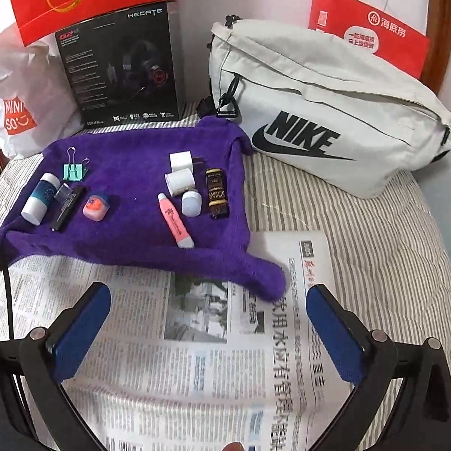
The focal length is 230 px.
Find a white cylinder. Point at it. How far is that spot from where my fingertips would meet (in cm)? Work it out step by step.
Where the fingertips would meet: at (210, 282), depth ≈ 12.9 cm
White cylinder: at (179, 181), depth ≈ 27.7 cm
Ahead = object depth - fingertip depth = 27.7 - 12.9 = 14.8 cm
Right of the fingertips ≈ -3.6 cm
Down from the fingertips ≈ -8.2 cm
Distance = sqrt(ahead^2 + right^2 + down^2) = sqrt(14.8^2 + (-3.6)^2 + (-8.2)^2) = 17.3 cm
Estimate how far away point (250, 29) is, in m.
0.226
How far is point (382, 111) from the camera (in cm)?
20.1
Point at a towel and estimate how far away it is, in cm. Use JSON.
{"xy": [129, 164], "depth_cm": 33.7}
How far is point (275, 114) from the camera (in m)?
0.265
